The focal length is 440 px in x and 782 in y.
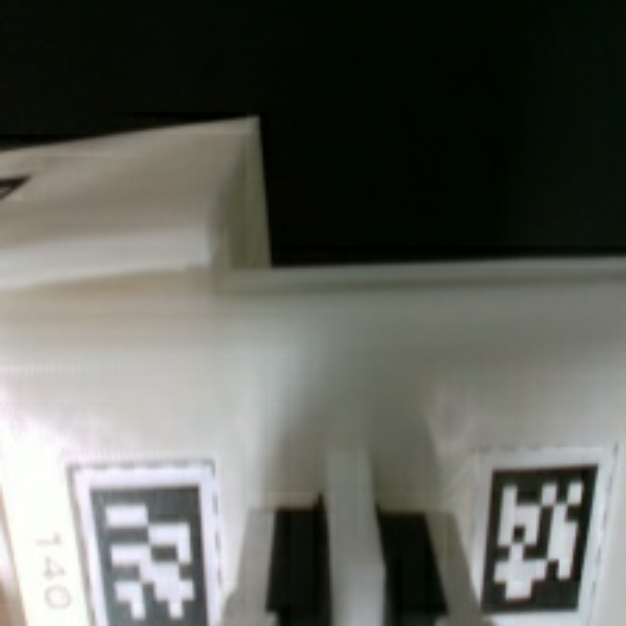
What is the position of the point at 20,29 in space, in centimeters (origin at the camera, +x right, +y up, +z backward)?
(-8.1, 4.3, -12.1)

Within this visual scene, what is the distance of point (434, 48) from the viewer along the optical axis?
11.9 cm

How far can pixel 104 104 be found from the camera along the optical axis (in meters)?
0.124

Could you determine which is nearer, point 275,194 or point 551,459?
point 551,459

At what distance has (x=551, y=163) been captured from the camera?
0.124 meters

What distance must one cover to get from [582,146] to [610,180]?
10 mm

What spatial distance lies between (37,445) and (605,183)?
14.2 centimetres

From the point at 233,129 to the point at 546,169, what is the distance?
8.8cm

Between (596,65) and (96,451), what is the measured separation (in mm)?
130

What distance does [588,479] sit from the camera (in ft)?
0.263

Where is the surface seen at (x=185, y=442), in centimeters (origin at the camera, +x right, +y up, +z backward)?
(-2.3, -1.3, -7.6)

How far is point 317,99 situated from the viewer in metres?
0.123

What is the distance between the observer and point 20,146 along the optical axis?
0.419 feet

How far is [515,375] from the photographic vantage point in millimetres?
75

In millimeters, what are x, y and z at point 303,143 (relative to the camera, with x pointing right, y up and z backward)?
(-4, 26, -125)

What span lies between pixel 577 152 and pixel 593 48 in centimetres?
1.6

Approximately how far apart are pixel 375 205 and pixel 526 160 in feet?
0.139

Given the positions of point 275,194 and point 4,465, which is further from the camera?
point 275,194

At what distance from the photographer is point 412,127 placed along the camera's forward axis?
0.405 feet

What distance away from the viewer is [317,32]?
11.9cm
